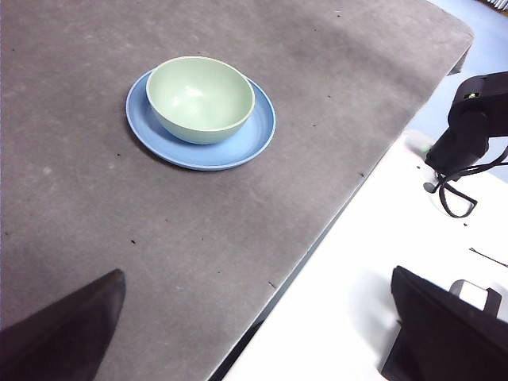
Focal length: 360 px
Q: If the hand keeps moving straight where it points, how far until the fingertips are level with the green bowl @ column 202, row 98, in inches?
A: Along where the gripper points, the separation between its tips and the green bowl is 17 inches.
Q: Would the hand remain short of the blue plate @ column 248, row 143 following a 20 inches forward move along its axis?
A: no
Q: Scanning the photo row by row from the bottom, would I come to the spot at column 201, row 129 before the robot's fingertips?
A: No.
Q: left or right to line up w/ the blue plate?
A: With respect to the fingers, the blue plate is located on the left.
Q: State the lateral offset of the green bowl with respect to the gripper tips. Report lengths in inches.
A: Centering the tool tip on the green bowl calls for a sideways translation of 3 inches to the left.
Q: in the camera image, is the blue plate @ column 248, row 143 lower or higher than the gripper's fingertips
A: The blue plate @ column 248, row 143 is higher in the camera image.
